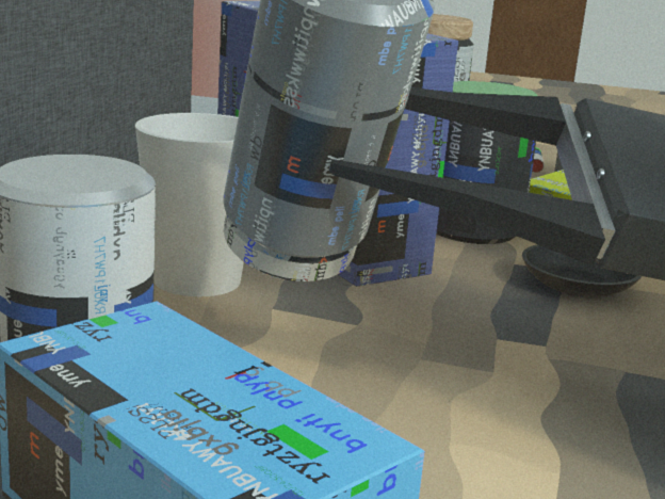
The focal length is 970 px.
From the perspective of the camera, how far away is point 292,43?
39.5 cm

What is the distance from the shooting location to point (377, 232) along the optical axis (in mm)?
622

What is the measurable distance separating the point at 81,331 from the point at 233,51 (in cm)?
40.3

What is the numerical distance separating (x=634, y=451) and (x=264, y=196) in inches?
8.23

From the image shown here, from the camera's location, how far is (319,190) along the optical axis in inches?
16.96

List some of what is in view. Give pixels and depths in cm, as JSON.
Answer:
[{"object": "cup", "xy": [190, 200], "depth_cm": 56.4}, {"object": "jar", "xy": [314, 117], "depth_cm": 40.9}, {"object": "bowl", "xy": [574, 272], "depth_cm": 67.3}, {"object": "can", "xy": [68, 241], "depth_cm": 40.6}]

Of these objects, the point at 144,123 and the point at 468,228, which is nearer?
the point at 144,123

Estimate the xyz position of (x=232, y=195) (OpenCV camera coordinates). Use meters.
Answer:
(-0.047, -0.025, 0.456)

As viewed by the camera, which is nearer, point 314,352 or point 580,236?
point 580,236

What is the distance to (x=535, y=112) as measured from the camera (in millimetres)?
492

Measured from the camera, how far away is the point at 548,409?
490 millimetres

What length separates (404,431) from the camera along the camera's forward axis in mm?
458

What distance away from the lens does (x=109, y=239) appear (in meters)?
0.414

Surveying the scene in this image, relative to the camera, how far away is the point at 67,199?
1.320 feet

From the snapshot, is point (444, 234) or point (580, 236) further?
point (444, 234)

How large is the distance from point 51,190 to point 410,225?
285 millimetres

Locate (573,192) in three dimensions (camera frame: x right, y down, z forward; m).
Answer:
(0.113, -0.027, 0.458)

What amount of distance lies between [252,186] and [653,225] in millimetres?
176
